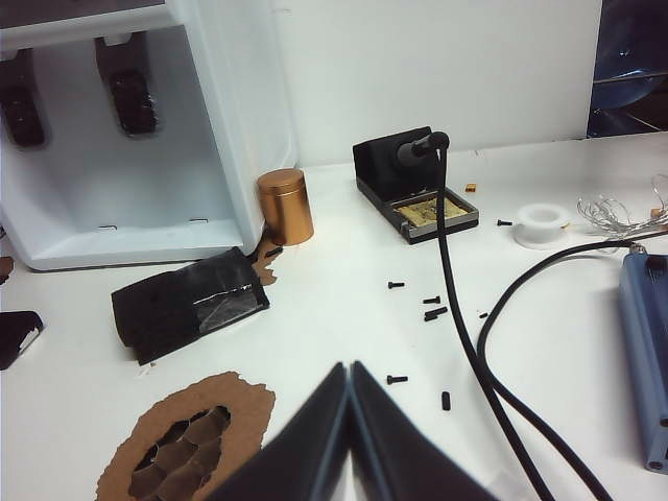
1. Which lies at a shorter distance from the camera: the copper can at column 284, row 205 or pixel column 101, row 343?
Pixel column 101, row 343
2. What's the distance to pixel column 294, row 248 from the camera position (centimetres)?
About 46.6 cm
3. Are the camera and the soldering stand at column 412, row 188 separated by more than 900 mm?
Nope
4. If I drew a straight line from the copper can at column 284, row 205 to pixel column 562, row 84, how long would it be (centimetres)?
About 39.6 cm
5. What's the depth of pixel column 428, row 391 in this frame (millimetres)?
About 296 mm
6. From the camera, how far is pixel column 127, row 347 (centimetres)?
About 35.2 cm
